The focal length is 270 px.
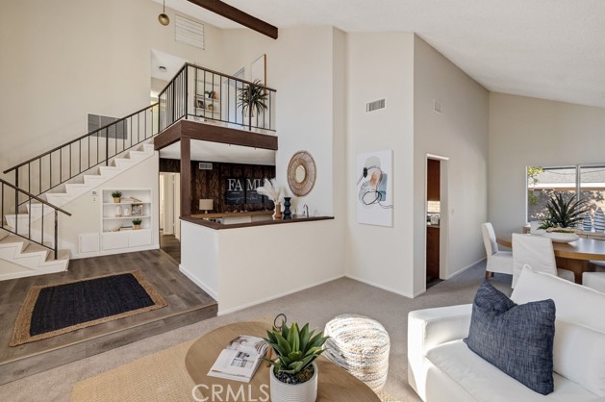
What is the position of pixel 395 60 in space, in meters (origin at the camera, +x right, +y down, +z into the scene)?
(1.38, -2.08, 4.02)

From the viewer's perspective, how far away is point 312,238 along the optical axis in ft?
14.0

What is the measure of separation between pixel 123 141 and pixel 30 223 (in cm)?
262

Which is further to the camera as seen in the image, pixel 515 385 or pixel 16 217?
pixel 16 217

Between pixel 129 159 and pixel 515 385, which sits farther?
pixel 129 159

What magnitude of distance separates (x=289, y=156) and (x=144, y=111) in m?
4.38

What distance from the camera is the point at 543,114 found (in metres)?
5.47

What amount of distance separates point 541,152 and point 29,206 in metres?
9.88

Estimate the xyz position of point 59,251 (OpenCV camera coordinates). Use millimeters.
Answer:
(-4653, 969, 5120)

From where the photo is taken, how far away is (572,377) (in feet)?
4.80

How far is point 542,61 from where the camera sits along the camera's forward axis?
11.7ft

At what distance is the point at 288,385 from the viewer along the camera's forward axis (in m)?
1.23

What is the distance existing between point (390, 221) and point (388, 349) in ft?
7.88

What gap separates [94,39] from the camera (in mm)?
6185

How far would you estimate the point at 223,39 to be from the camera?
809 centimetres

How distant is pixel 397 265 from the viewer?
158 inches

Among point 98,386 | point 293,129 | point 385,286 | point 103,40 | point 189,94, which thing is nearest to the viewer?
point 98,386

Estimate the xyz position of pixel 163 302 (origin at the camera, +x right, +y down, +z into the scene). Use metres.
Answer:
(-1.71, 1.25, 3.29)

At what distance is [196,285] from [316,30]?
15.2ft

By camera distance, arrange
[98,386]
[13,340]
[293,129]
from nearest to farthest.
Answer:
[98,386]
[13,340]
[293,129]

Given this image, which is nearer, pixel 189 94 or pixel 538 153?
pixel 538 153

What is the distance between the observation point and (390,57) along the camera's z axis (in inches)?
160

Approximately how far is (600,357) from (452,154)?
3922 millimetres
